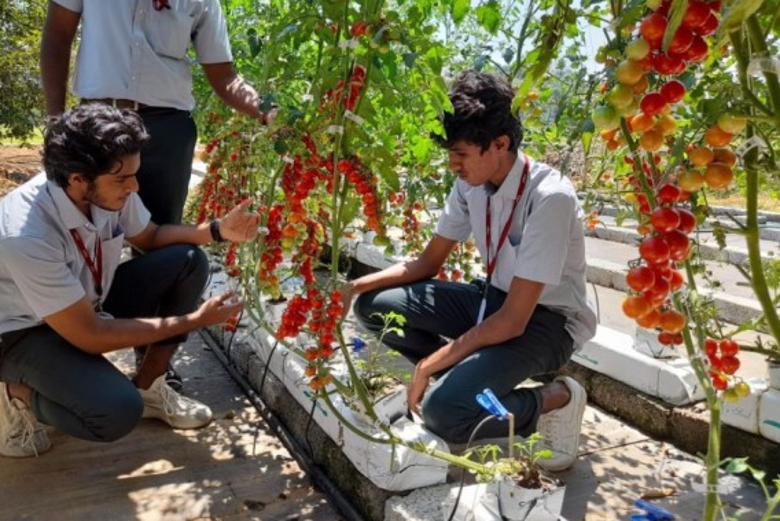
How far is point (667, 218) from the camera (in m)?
0.86
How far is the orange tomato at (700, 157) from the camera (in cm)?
83.3
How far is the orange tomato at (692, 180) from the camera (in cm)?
81.4
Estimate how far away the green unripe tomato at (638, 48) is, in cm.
74.4
